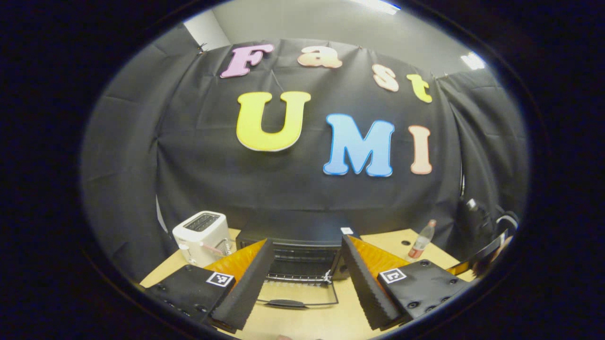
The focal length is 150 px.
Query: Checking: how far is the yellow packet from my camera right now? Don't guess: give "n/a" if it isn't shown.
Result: n/a
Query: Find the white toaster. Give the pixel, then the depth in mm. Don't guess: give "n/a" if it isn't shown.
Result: [201, 236], 342mm
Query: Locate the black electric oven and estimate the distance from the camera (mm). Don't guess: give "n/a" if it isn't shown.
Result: [302, 257], 445mm
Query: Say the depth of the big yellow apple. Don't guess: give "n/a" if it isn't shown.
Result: n/a
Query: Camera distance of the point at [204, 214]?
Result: The camera is 488mm from the point at [204, 214].
